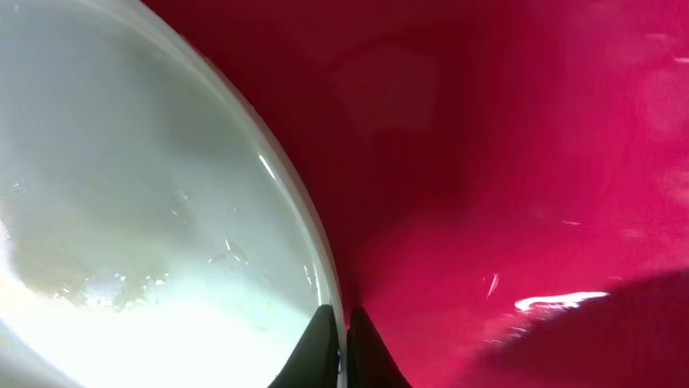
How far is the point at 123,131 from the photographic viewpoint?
0.298 ft

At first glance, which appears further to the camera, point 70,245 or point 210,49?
point 70,245

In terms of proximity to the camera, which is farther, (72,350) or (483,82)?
(72,350)

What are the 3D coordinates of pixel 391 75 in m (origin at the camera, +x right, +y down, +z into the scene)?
(0.010, -0.025, 0.074)

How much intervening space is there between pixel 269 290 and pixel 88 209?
0.060 metres

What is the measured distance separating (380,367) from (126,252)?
0.291 ft

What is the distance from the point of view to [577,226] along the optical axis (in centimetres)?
7.4

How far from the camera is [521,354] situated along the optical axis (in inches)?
3.53

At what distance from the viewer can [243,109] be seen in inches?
3.28

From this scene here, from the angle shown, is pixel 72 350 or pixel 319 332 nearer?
pixel 319 332

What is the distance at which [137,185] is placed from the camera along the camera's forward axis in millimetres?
97

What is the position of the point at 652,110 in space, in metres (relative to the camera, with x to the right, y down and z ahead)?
(0.054, -0.015, 0.062)

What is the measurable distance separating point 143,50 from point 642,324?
0.421 ft

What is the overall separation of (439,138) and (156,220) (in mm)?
81

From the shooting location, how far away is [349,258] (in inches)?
3.74

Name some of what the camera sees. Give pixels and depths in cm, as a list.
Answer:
- plate [138,217]: 10.2 cm

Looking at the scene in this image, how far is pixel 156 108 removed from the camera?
86mm

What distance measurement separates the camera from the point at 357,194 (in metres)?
0.087
